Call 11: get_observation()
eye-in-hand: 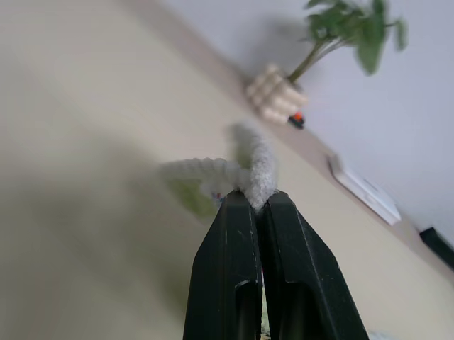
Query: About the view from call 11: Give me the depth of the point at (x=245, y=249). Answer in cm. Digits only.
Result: 6.3
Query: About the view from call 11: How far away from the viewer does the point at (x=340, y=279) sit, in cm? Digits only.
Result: 6.1
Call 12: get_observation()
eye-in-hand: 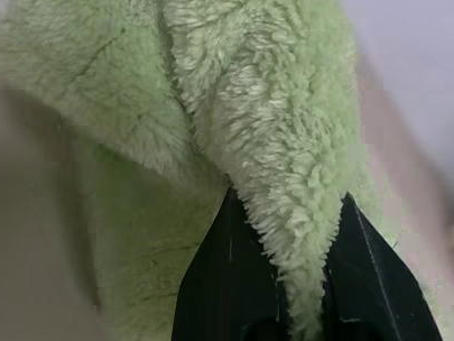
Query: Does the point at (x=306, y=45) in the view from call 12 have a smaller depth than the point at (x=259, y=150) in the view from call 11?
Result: Yes.
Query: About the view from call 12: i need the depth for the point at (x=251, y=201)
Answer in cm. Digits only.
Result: 6.8
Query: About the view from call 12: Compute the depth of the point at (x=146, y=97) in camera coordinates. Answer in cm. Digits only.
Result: 8.8
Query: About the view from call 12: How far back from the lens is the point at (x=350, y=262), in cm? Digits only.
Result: 6.4
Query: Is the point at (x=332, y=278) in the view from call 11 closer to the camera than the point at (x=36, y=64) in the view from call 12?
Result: Yes.
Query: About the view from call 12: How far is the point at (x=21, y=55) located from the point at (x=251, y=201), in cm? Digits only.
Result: 6.1
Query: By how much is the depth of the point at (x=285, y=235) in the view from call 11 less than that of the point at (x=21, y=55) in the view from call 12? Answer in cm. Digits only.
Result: 2.6
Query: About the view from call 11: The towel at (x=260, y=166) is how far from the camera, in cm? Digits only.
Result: 9.1
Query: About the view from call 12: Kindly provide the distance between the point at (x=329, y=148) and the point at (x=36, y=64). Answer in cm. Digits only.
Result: 6.4
